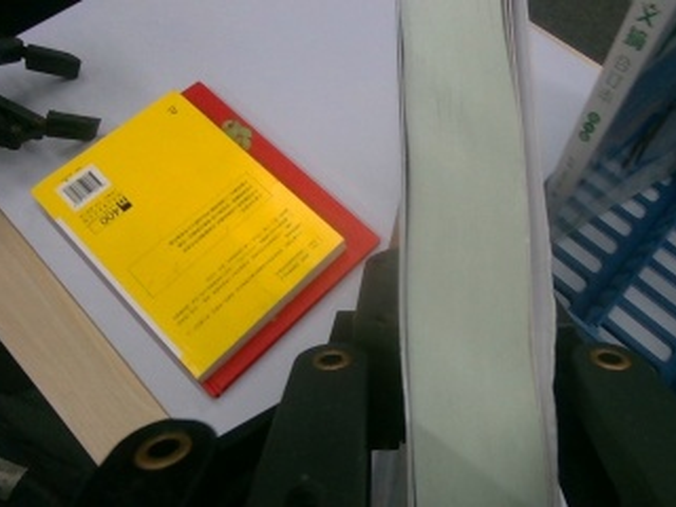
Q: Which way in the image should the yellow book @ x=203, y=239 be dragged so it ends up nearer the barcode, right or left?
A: left
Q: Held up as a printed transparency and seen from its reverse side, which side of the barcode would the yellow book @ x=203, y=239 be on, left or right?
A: left
